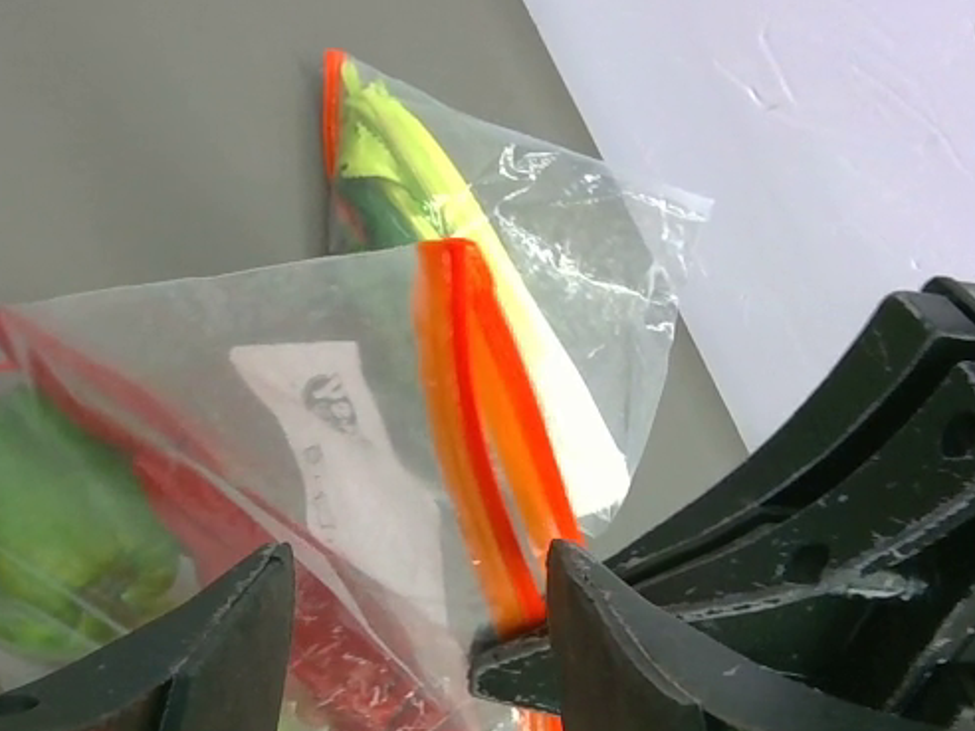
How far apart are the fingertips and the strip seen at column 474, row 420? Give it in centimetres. 3.2
